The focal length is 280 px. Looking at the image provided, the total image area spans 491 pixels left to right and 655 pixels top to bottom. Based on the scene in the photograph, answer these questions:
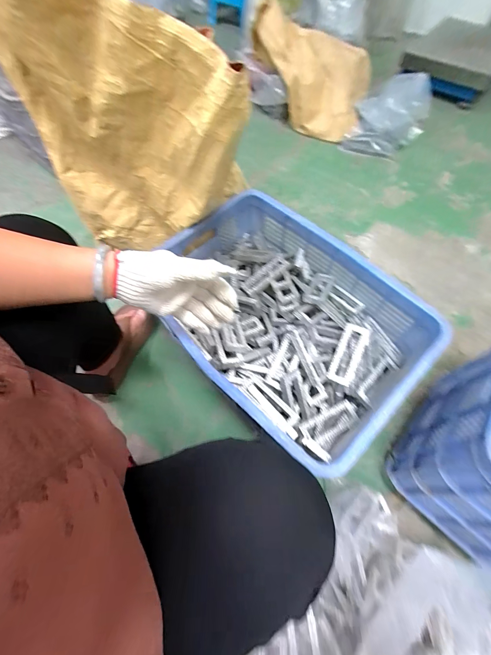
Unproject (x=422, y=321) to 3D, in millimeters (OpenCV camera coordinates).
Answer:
(324, -11, 506)

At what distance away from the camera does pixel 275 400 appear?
497 mm

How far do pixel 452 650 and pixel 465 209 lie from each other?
119.6 cm

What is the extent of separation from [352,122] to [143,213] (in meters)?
1.063

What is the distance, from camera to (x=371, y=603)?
1.592 ft

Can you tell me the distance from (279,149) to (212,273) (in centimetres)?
107.5

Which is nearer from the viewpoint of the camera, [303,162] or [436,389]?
[436,389]

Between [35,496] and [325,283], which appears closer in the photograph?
[35,496]

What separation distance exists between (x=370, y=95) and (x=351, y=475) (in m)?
1.424

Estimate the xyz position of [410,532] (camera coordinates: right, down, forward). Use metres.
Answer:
(0.334, 0.414, 0.559)

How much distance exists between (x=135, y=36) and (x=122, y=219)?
1.143 ft

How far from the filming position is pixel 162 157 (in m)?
0.489

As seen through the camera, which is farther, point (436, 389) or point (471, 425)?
point (436, 389)

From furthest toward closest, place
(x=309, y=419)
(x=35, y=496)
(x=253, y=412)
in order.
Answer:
(x=309, y=419) > (x=253, y=412) > (x=35, y=496)

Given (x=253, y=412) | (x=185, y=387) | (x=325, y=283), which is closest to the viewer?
(x=253, y=412)

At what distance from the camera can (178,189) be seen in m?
0.533

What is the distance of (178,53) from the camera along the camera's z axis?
0.326 metres

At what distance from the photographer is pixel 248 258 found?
0.647m

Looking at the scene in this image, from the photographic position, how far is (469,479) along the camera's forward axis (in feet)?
1.321

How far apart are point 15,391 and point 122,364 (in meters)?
0.587

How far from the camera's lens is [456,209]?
100.8 centimetres

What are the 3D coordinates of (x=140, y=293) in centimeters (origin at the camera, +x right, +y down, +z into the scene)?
(-12.5, -4.0, 32.8)

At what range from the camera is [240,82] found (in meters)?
0.296
